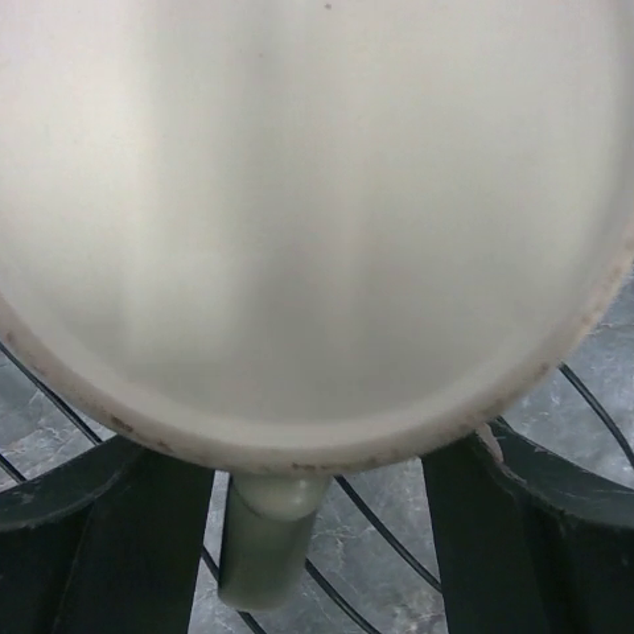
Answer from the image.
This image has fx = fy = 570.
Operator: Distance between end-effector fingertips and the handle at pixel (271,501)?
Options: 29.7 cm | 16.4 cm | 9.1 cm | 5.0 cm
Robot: 5.0 cm
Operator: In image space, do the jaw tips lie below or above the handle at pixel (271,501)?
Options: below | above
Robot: above
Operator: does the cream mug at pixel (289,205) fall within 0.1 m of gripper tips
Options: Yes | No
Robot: Yes
